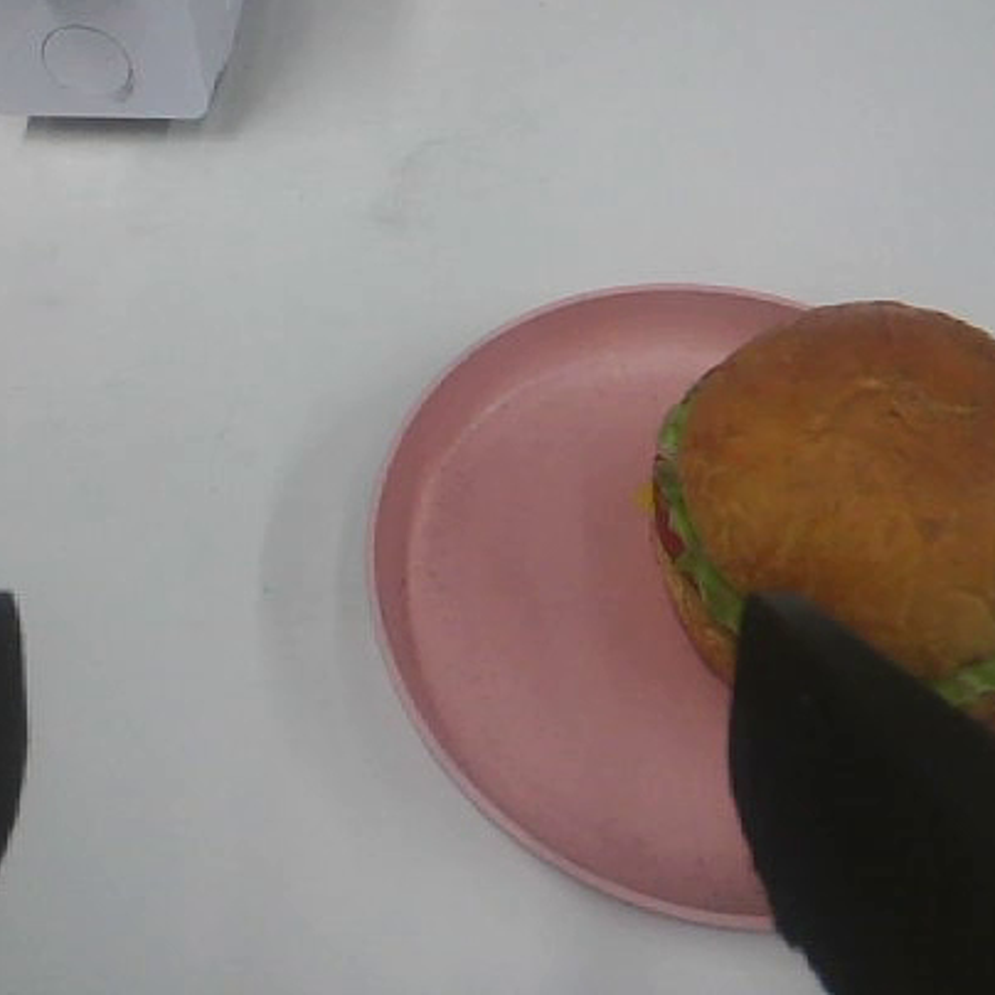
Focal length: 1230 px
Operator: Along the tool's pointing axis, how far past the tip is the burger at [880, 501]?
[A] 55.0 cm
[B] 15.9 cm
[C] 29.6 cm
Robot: [B] 15.9 cm
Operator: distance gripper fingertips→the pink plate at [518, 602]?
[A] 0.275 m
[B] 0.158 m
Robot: [A] 0.275 m
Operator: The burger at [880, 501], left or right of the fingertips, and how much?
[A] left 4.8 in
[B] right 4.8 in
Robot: [B] right 4.8 in
